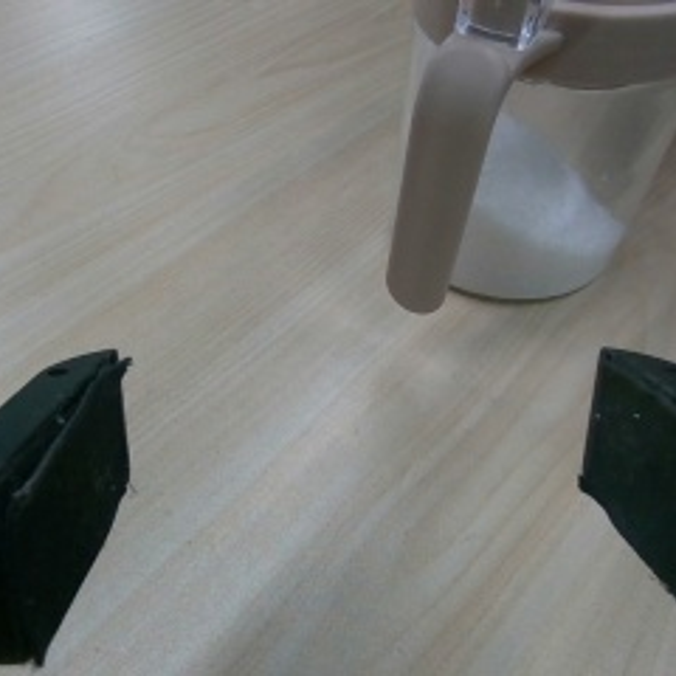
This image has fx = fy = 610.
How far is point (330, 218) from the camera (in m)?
0.23
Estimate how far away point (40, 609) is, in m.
0.07
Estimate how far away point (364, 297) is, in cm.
20.6
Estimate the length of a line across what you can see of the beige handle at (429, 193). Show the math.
Real size: about 6.4 cm
Edges: (388, 285), (497, 43)
Size in the image = sqrt((497 - 388)^2 + (285 - 43)^2) = 265 px
